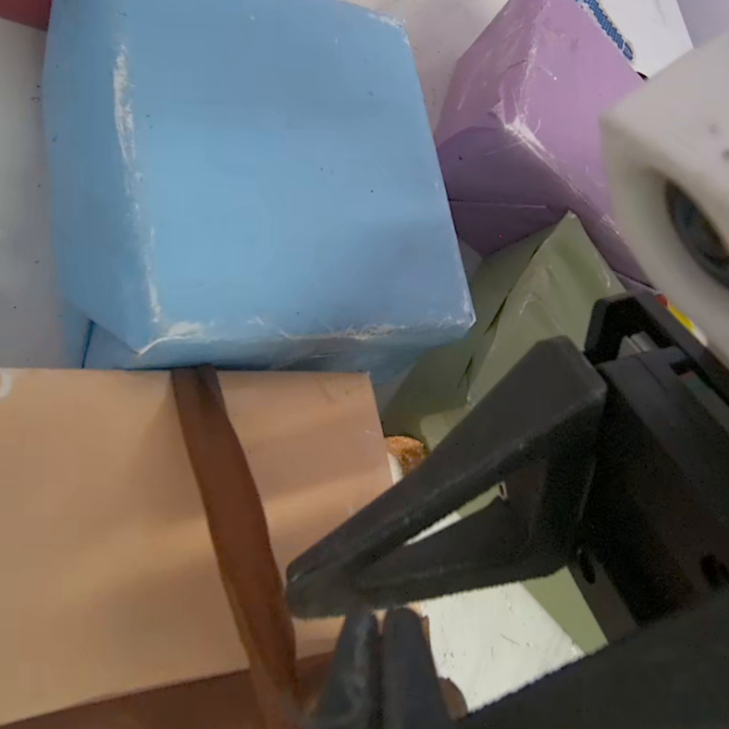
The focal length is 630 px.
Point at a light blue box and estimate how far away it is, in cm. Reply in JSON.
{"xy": [253, 228], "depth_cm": 19.5}
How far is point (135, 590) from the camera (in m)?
0.155
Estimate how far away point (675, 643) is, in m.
0.100
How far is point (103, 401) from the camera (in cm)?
16.8
